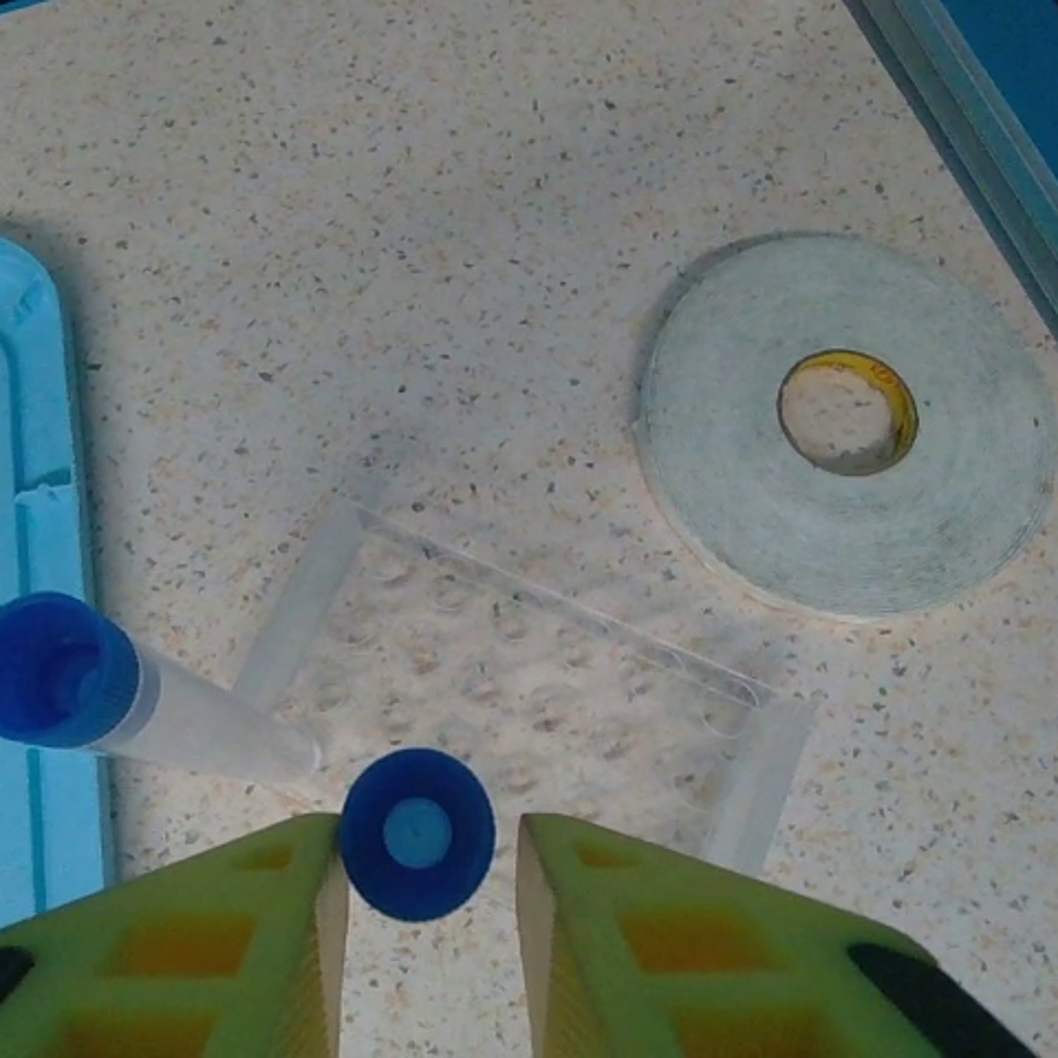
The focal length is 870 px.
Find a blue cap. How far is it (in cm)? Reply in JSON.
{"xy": [419, 821], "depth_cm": 8.1}
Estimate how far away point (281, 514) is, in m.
0.26
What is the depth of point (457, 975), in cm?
22.6
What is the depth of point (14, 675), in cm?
8.8
